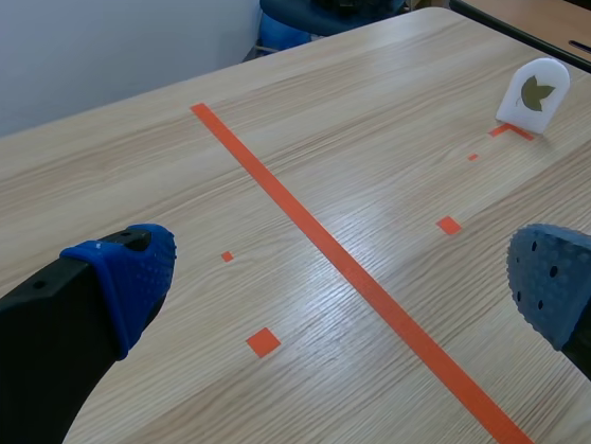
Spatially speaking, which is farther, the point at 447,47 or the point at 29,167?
the point at 447,47

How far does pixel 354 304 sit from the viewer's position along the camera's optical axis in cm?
34.8

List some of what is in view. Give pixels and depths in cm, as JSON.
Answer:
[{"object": "leaf card", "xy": [535, 94], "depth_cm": 49.0}]

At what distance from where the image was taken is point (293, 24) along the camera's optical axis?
1511mm

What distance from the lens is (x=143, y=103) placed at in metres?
0.539

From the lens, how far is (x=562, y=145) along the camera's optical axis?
499 millimetres

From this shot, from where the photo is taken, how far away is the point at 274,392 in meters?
0.298

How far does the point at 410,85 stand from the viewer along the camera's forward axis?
0.584 m

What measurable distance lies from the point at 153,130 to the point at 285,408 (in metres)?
0.358

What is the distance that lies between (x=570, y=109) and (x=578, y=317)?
0.590 m

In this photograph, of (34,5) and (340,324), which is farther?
(34,5)

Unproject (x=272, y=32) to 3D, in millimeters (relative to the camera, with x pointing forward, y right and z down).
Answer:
(1985, -107, -902)

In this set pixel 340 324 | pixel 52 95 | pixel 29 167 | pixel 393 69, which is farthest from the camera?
pixel 52 95

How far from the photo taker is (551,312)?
0.093m

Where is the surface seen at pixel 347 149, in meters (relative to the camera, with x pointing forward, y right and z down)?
(0.484, 0.061, -0.084)

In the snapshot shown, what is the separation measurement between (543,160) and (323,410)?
1.284 ft

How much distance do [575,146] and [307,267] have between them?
0.382 m

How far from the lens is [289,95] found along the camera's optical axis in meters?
0.558
